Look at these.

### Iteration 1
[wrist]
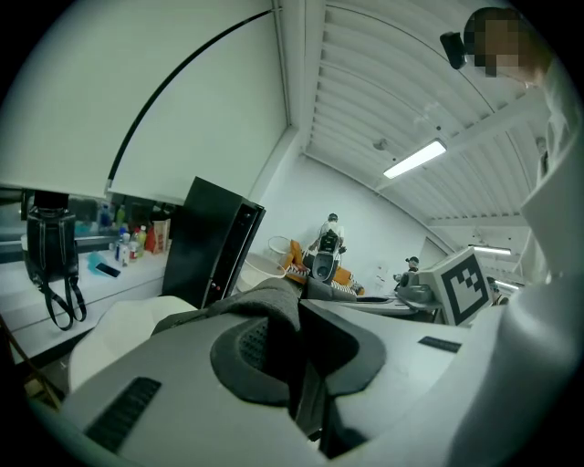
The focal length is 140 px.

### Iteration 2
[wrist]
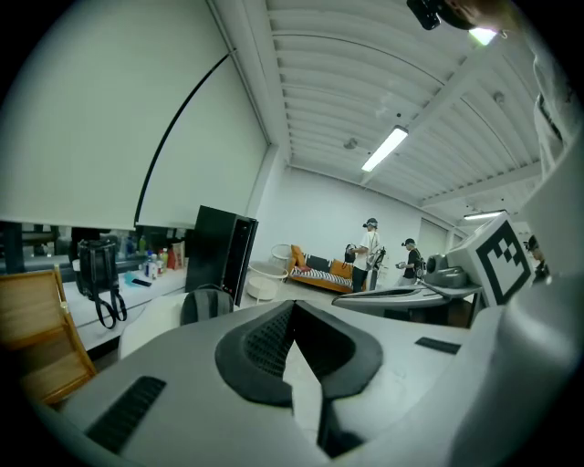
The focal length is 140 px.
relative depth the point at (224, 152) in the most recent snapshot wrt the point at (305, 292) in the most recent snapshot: -1089 millimetres
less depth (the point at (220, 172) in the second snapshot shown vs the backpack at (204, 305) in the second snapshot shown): the backpack at (204, 305) in the second snapshot shown
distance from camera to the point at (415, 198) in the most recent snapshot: 2958 millimetres
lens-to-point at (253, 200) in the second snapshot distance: 2364 millimetres
